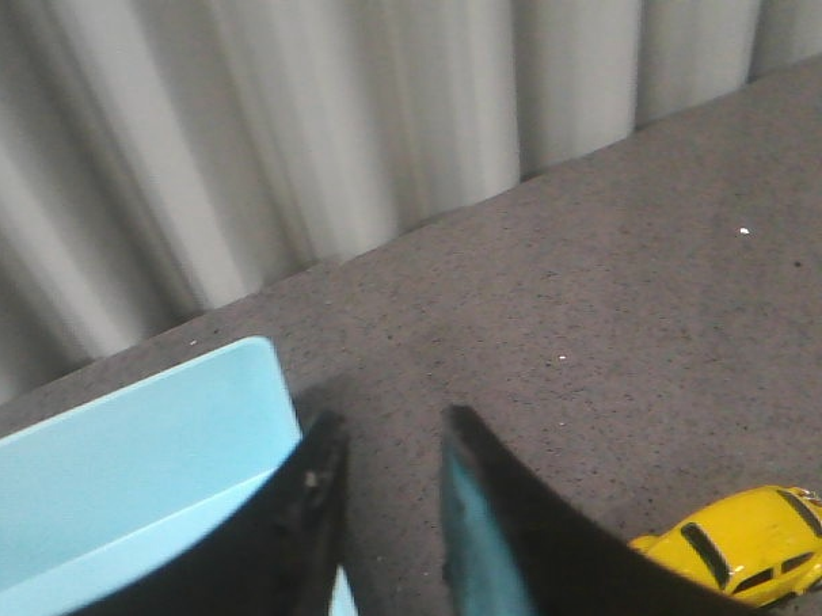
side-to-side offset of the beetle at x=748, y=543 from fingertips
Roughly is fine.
Right 6 in
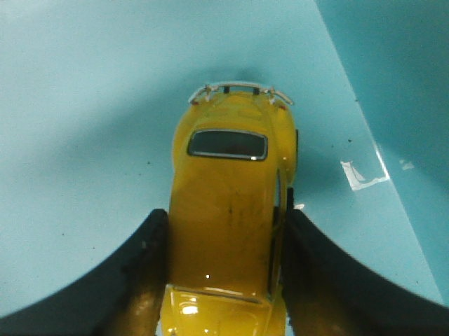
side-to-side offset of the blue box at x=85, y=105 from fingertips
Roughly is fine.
Left 3 in
